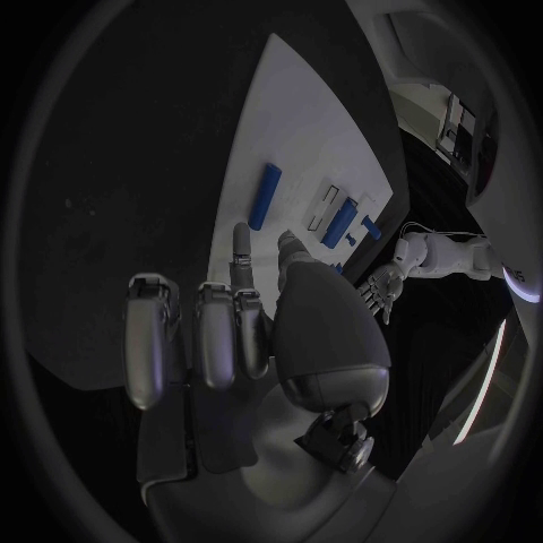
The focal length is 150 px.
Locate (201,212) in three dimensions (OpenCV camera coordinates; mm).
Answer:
(-57, -41, 121)

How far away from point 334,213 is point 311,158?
0.248 feet

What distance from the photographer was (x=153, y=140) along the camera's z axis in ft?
0.22

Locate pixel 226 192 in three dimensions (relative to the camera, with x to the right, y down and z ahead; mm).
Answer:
(-35, -53, 120)

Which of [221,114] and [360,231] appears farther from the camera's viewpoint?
[360,231]

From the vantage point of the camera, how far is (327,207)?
18.2 centimetres

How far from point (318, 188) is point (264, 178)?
8.5 centimetres

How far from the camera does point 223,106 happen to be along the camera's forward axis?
0.08m

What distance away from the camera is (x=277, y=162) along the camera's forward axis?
0.12 m

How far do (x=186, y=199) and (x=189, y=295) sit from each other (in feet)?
0.35

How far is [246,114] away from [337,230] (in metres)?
0.16

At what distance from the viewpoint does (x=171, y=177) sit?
0.295ft

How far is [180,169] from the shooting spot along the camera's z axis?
0.296 feet

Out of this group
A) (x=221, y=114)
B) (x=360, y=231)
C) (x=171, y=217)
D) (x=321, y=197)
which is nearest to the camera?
(x=221, y=114)

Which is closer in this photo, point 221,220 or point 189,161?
point 189,161

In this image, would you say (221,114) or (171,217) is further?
(171,217)

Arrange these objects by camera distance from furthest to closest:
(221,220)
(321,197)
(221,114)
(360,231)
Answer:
(360,231), (321,197), (221,220), (221,114)

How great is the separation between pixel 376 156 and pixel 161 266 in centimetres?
31.8

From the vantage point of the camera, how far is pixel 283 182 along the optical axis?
5.57 inches

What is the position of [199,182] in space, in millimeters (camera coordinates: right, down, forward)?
(-53, -55, 104)

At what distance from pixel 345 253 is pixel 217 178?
334mm

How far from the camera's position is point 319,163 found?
145 mm

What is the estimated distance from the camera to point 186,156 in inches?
3.43
